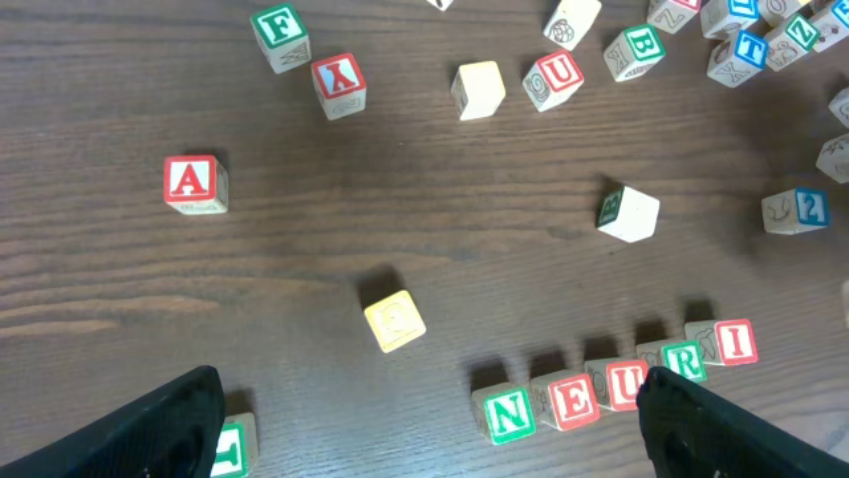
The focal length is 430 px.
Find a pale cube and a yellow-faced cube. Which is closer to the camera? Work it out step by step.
Pale cube: pixel (632, 207), depth ~ 31.4 cm
Yellow-faced cube: pixel (393, 318), depth ~ 27.0 cm
Compare the depths: 27.0 < 31.4
Closer: yellow-faced cube
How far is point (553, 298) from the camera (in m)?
0.323
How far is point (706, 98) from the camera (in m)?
0.385
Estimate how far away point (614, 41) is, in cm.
35.8
